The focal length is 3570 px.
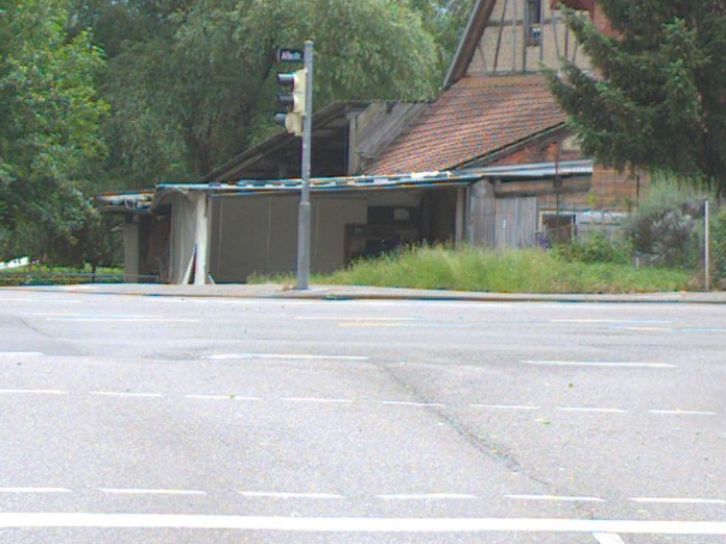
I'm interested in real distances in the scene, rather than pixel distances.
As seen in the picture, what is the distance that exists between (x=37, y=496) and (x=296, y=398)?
27.8ft

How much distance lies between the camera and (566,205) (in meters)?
62.0

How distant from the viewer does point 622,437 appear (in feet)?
74.4

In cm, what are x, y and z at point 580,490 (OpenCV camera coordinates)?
(111, 111, 1826)

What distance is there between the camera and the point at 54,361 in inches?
1115

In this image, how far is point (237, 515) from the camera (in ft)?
52.4

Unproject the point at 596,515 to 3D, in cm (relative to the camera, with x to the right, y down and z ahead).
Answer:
(109, 113, 1675)

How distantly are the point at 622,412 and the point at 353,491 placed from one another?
8.16m

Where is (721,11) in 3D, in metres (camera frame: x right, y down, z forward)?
(5.43, -3.92, 54.25)

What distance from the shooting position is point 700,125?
53.8m

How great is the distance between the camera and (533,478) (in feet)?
62.2

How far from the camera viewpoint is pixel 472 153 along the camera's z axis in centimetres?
7600

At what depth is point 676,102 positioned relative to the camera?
179ft

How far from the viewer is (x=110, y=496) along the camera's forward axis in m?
16.6
